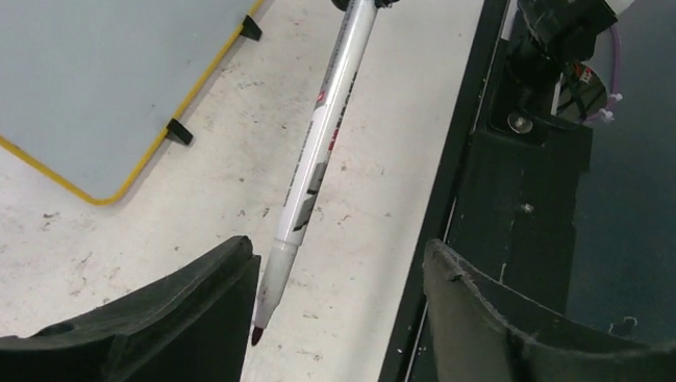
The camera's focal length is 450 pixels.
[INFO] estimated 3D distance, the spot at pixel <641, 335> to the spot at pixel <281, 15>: 54.0 cm
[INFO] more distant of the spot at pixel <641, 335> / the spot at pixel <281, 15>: the spot at pixel <281, 15>
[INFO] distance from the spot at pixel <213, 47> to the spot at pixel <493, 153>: 33.5 cm
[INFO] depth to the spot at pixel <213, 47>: 50.1 cm
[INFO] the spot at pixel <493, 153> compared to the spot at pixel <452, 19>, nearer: the spot at pixel <493, 153>
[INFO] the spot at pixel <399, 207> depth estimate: 47.6 cm
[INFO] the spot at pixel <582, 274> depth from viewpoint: 45.9 cm
